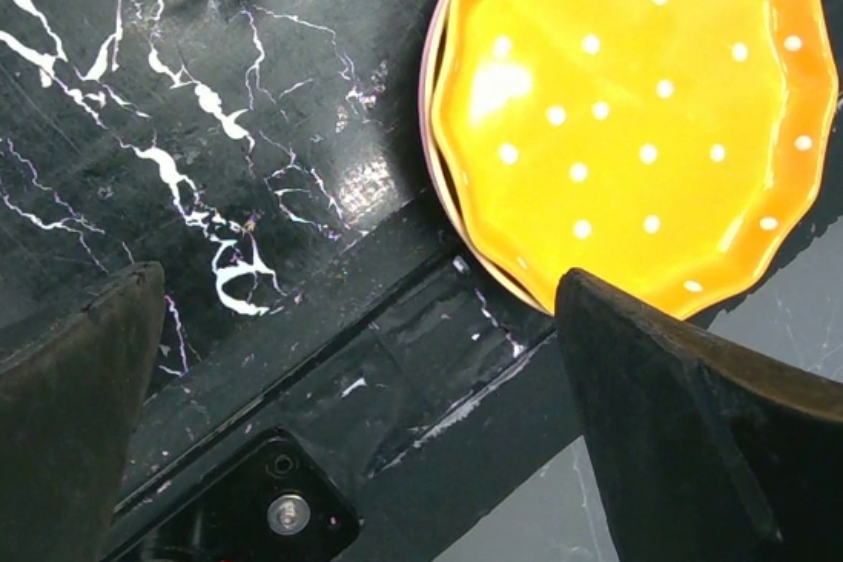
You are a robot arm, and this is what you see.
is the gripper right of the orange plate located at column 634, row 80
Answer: no
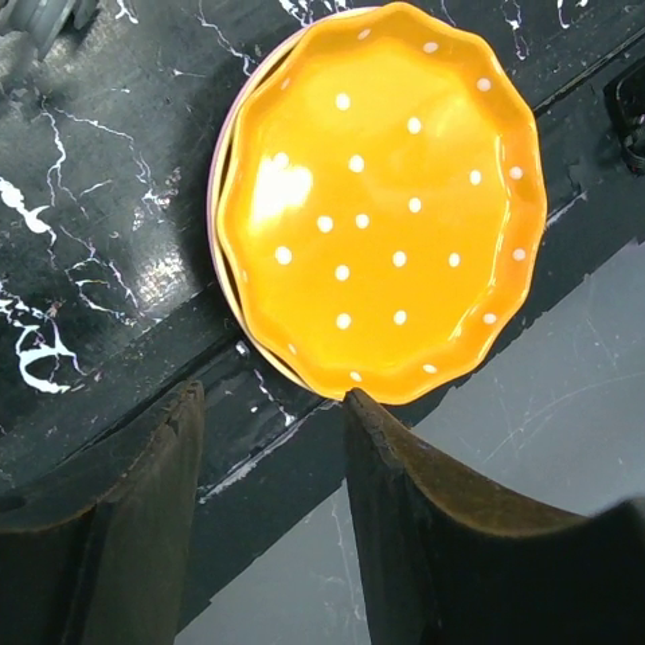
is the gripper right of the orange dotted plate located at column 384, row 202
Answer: no
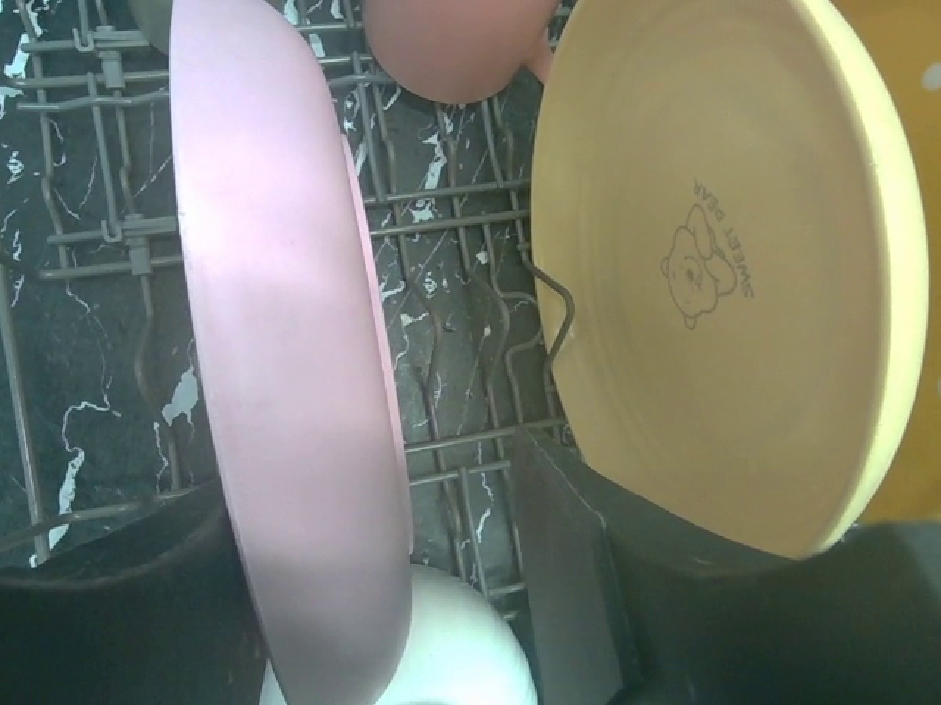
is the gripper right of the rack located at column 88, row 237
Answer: yes
